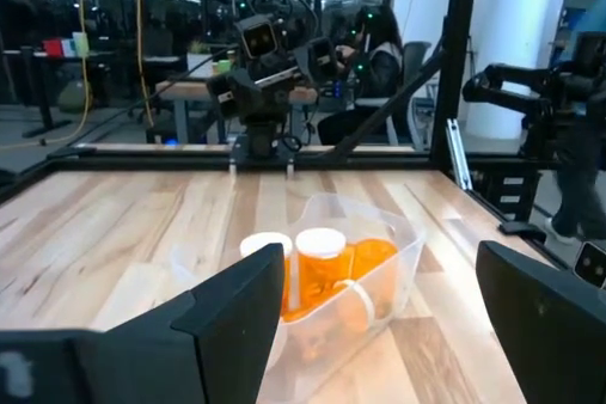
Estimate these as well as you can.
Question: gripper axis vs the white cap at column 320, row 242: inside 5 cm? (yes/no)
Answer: no

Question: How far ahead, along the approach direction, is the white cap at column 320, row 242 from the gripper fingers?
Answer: 22.7 cm or so.

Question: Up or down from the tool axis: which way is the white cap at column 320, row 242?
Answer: Shift down.

